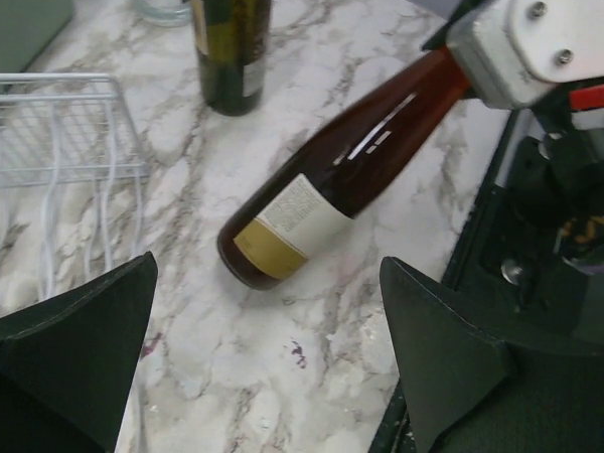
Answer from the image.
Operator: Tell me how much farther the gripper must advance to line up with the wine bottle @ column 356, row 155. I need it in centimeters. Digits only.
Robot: 13.2
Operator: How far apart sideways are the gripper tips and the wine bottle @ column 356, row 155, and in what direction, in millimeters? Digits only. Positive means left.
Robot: -58
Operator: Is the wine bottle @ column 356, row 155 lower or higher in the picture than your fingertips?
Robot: higher
